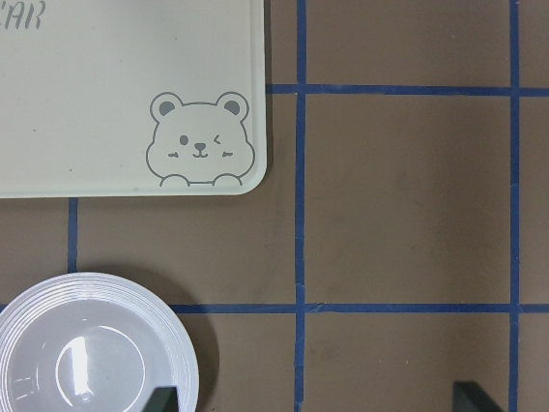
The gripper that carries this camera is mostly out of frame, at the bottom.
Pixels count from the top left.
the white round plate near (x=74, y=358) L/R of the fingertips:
left
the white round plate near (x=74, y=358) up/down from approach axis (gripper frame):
4.4 inches down
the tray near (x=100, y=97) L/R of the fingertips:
left
